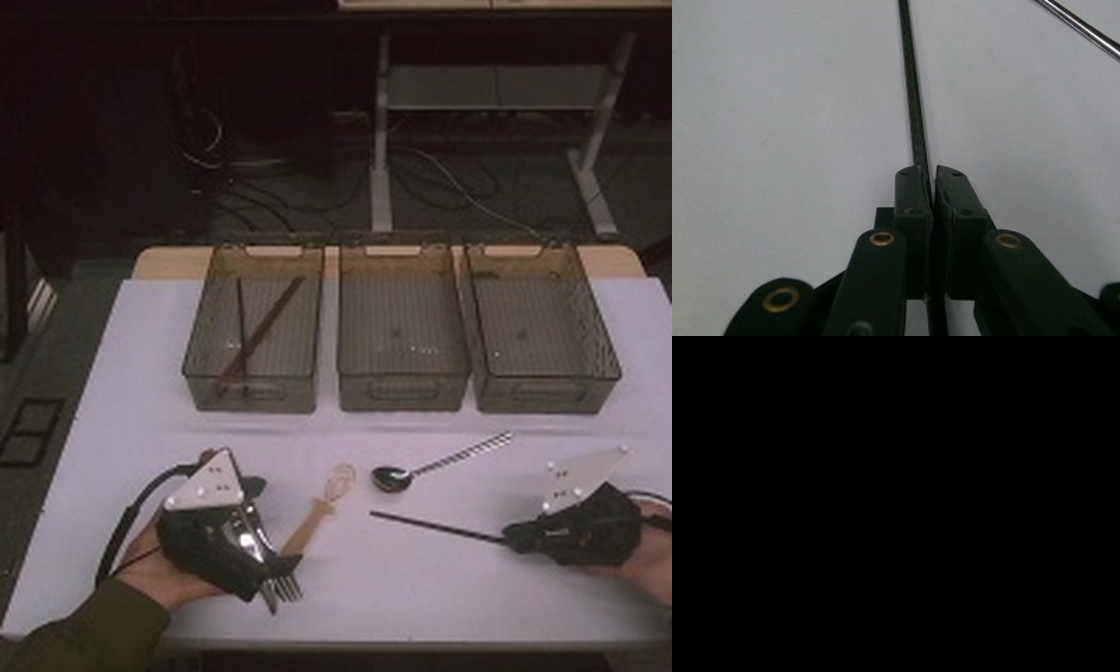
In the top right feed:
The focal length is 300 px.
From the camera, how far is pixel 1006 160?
11.7 cm

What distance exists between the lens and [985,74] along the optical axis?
132mm

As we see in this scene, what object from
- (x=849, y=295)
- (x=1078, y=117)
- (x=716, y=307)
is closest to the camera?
(x=849, y=295)

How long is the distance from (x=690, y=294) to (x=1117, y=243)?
0.485ft

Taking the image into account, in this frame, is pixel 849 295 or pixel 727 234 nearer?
pixel 849 295

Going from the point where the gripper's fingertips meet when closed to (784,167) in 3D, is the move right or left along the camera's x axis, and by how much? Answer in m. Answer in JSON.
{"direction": "left", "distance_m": 0.053}

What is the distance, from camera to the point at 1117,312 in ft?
0.173

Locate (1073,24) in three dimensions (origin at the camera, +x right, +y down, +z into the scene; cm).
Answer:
(8.2, -6.7, 14.0)

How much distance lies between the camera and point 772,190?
0.115 meters

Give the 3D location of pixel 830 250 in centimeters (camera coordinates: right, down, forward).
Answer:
(-2.3, 2.9, 10.7)

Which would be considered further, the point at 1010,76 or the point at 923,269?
the point at 1010,76

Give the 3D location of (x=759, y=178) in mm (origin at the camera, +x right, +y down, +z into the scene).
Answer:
(-53, 4, 117)

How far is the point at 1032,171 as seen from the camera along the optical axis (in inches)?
4.52

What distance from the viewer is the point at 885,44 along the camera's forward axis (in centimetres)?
13.9

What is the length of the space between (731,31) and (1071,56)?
15.8cm

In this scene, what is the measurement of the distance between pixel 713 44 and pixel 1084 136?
169mm

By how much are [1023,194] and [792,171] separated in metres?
0.088

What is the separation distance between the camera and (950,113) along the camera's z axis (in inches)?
4.92

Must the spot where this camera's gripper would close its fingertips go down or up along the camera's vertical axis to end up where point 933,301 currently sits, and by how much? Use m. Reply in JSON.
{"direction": "down", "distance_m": 0.028}

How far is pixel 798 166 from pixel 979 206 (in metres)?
0.073

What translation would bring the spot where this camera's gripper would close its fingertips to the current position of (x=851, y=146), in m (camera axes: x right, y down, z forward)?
(-0.027, -0.017, 0.009)

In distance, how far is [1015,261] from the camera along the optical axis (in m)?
0.063

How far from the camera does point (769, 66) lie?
5.38 inches

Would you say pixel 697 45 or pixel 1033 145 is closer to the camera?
pixel 1033 145

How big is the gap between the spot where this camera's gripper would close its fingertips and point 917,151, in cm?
1.6

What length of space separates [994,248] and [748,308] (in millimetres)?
50

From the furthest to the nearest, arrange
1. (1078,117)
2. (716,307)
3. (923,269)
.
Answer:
(1078,117) → (716,307) → (923,269)
